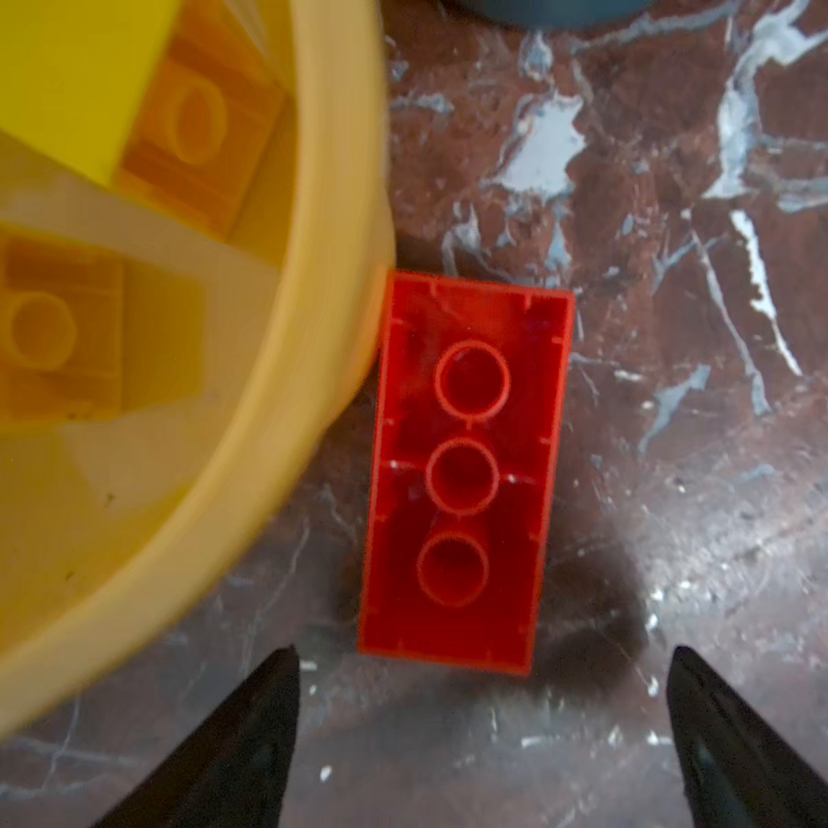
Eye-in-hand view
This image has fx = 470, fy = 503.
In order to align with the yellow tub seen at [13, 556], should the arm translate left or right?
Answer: left
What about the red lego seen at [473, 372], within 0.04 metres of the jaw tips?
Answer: no
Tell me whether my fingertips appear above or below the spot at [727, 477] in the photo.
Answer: below
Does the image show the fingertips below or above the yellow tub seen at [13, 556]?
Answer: below
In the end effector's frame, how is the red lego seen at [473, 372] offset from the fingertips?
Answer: left: 1 millimetre, then up: 56 millimetres, then forward: 17 millimetres
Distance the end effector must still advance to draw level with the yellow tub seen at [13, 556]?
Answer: 18 millimetres
